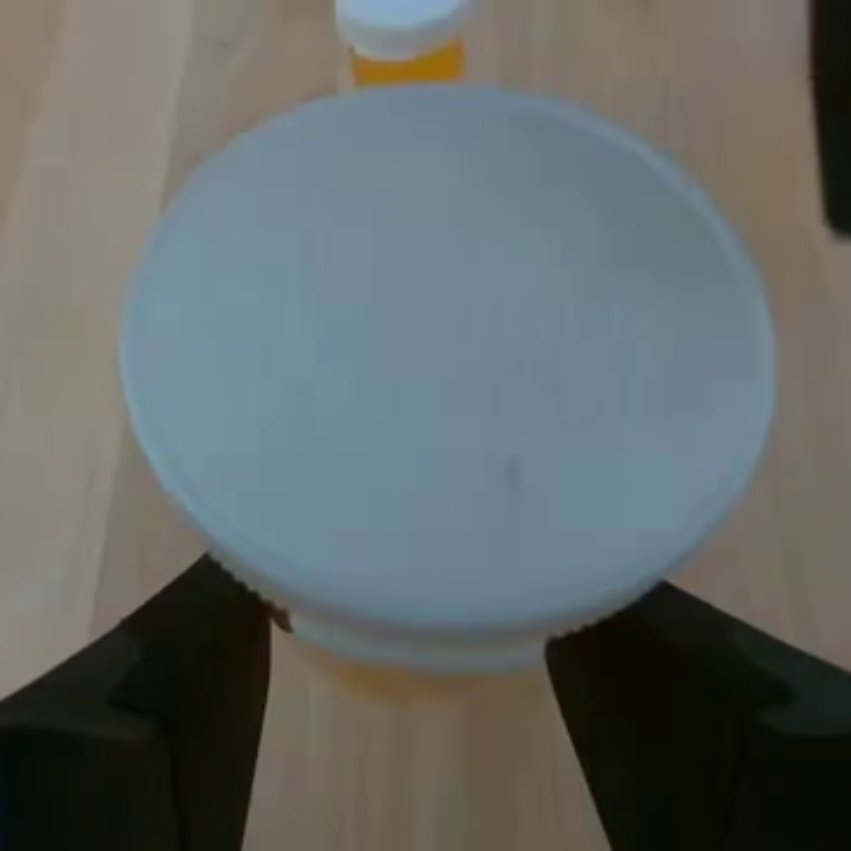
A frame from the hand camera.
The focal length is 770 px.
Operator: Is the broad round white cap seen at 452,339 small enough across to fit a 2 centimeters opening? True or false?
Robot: False.
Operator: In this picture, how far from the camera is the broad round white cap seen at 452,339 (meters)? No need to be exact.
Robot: 0.05 meters.
